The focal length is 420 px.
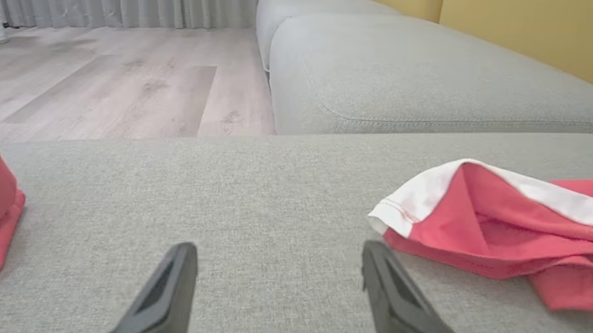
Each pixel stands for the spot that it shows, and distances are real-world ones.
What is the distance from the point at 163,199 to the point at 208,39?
2.975 meters

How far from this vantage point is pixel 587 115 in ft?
2.148

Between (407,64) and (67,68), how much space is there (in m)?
2.021

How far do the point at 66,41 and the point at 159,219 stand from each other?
10.375ft

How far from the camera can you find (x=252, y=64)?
7.938ft

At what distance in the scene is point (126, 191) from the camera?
11.78 inches

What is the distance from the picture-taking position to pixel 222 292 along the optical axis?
0.205 m

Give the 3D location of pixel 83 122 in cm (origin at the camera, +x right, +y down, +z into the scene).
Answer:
(-76.7, -15.9, 149.5)

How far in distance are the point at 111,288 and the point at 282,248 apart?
0.096m

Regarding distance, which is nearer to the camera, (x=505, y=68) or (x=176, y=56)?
(x=505, y=68)

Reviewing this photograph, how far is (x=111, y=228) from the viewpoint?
252 millimetres

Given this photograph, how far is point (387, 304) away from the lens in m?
0.082

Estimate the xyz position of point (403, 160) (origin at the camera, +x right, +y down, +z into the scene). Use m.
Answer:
(0.090, -0.004, 0.359)

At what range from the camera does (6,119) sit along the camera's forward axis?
149.3 cm

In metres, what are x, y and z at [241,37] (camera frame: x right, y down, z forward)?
(-0.406, -0.931, 3.161)

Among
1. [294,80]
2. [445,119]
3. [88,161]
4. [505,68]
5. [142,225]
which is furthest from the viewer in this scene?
[294,80]

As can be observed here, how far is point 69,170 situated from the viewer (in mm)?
336

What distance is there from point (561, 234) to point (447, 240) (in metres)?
0.056

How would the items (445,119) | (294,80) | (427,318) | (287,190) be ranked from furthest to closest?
(294,80) → (445,119) → (287,190) → (427,318)

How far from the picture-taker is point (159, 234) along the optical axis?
0.248 meters

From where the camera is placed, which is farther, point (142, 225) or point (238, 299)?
point (142, 225)

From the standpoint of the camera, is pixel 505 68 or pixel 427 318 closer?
pixel 427 318

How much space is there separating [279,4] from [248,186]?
182.1cm
